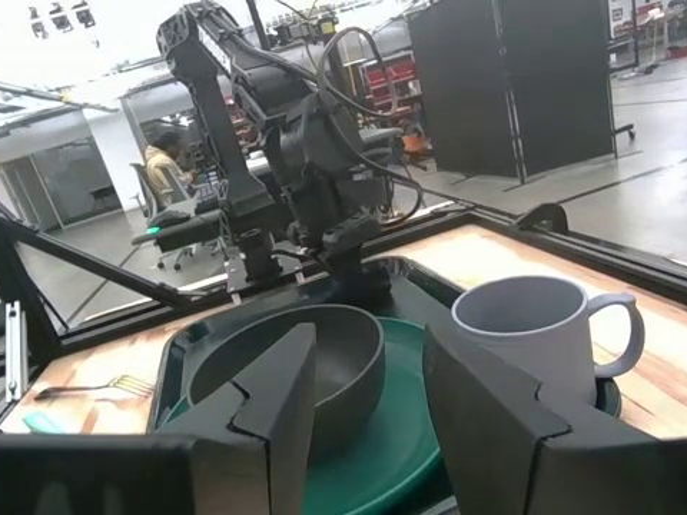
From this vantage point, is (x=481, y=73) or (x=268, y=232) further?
(x=481, y=73)

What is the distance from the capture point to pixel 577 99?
3.986 metres

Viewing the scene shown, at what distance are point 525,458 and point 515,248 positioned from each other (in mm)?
636

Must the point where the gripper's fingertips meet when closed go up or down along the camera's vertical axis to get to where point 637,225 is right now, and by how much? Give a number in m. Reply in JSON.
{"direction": "up", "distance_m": 0.224}

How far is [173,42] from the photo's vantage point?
0.616 metres

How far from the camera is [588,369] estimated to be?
0.297m

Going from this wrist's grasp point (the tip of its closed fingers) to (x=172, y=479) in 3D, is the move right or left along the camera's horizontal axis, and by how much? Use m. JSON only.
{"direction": "left", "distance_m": 0.019}

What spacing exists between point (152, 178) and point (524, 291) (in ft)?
10.743

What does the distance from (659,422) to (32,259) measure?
840mm

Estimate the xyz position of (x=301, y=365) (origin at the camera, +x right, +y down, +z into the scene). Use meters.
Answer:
(-0.008, 0.019, 0.081)

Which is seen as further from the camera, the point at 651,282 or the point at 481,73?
the point at 481,73

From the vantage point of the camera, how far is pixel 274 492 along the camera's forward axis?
6.2cm

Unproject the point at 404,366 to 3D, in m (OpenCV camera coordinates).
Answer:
(0.053, 0.097, 0.410)

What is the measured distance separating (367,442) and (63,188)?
4.306 m

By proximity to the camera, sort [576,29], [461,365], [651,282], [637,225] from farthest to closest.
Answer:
[576,29], [637,225], [651,282], [461,365]

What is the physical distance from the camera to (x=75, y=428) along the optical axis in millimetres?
496

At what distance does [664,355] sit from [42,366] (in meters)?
0.795

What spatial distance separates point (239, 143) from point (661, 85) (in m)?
5.791

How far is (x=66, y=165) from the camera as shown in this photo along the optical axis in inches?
150.29

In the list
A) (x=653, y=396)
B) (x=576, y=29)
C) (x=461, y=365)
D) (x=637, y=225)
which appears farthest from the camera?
(x=576, y=29)

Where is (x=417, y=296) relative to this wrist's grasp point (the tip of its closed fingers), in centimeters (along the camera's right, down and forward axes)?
(8.5, 3.0, 47.3)

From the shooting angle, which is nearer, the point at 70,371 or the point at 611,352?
the point at 611,352

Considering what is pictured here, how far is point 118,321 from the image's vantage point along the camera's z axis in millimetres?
765

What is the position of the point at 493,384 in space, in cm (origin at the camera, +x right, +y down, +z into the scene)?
(2.4, 2.0, 7.4)

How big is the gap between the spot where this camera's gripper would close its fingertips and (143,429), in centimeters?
43.8

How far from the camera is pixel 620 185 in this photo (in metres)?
3.768

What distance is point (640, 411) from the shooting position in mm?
323
